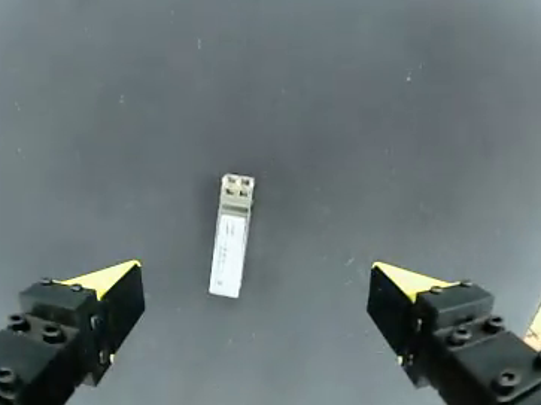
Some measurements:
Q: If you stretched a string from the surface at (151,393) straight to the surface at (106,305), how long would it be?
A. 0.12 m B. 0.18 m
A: A. 0.12 m
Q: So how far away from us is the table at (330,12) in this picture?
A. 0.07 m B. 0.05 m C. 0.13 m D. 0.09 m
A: C. 0.13 m
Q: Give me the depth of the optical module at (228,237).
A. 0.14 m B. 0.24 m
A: A. 0.14 m
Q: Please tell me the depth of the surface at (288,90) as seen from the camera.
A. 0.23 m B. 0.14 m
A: B. 0.14 m
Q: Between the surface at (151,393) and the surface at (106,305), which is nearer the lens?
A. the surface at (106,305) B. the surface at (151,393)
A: A. the surface at (106,305)
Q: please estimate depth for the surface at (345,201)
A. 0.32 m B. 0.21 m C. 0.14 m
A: C. 0.14 m
